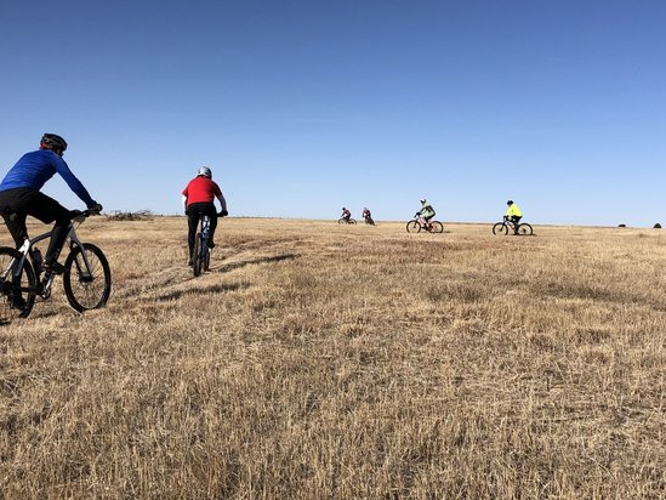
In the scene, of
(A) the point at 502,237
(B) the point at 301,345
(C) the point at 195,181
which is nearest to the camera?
(B) the point at 301,345

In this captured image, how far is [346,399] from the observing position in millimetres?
4856

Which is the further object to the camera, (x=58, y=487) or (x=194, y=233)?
(x=194, y=233)

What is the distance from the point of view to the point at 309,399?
4895 millimetres

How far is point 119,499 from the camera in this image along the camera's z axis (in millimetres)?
3204

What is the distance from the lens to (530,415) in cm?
454

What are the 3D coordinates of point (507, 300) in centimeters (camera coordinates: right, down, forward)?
(335, 95, 956)

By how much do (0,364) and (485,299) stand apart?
7.71m

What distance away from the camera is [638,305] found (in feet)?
31.0

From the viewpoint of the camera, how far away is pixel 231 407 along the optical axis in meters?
4.72

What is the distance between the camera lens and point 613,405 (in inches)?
190

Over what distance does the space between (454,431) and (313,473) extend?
4.12 feet

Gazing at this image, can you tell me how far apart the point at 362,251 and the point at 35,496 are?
15.9 metres

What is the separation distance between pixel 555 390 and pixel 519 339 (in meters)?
1.77

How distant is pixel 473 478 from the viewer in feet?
11.2

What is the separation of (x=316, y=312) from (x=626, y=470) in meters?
5.56

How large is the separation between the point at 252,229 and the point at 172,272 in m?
22.7

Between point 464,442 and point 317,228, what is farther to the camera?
point 317,228

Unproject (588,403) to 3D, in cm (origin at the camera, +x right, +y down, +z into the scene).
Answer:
(248, 147, 488)

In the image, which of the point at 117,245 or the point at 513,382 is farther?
the point at 117,245

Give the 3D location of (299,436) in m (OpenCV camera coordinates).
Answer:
(-0.25, 1.42, 4.04)

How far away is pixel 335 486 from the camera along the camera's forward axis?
3.39 metres

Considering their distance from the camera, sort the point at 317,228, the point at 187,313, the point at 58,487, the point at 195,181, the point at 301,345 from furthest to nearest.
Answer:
1. the point at 317,228
2. the point at 195,181
3. the point at 187,313
4. the point at 301,345
5. the point at 58,487
